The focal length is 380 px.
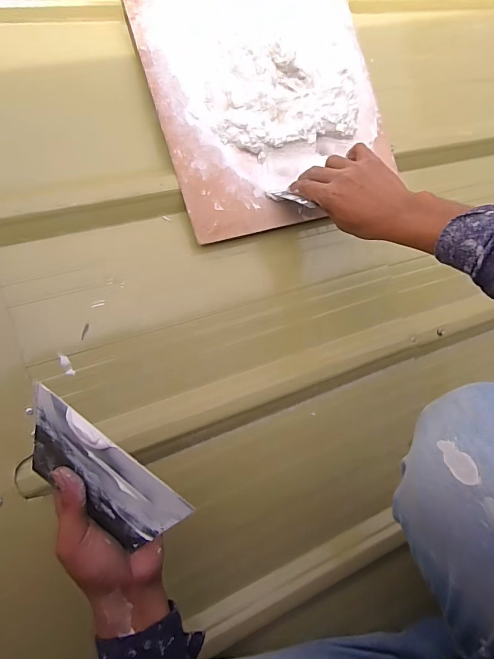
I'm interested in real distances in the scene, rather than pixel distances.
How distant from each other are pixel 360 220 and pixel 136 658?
0.45 metres

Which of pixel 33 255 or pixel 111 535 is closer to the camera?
pixel 111 535

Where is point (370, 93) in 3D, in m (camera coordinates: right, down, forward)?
(0.180, -0.343, 0.548)

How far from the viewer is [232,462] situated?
0.50m

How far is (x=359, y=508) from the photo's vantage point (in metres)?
0.53

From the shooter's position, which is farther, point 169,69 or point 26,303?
point 169,69

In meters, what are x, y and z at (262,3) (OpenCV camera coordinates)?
(0.021, -0.429, 0.495)

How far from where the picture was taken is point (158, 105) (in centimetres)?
46.4

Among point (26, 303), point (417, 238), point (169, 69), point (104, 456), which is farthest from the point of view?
point (169, 69)

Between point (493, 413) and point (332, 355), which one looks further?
point (332, 355)

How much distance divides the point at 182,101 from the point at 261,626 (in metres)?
0.67

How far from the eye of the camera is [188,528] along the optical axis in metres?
0.47

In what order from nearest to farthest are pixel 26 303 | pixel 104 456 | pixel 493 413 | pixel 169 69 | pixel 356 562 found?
pixel 493 413, pixel 104 456, pixel 26 303, pixel 169 69, pixel 356 562

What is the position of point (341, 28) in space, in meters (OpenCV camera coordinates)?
(0.134, -0.427, 0.535)

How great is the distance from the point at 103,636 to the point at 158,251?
38.6cm

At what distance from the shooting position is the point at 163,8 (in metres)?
0.47

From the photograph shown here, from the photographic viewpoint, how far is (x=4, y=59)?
45.8cm

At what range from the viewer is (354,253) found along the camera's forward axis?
1.847 feet

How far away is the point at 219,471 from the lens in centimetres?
49.0

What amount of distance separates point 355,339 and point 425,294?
0.13 m

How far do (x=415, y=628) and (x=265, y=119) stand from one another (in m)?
0.72

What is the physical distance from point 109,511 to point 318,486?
0.31 meters

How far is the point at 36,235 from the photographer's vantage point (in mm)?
438
